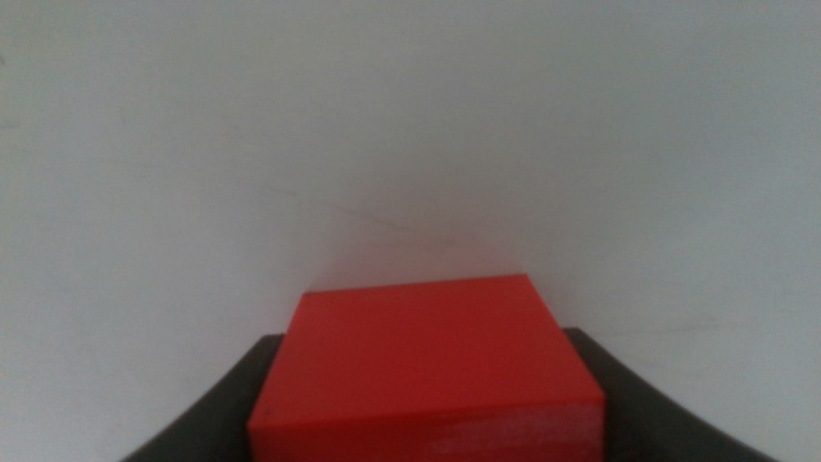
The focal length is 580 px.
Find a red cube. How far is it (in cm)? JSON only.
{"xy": [429, 371], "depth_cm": 9.3}
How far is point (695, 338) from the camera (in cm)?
14.0
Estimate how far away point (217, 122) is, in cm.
11.8
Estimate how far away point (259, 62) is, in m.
0.12
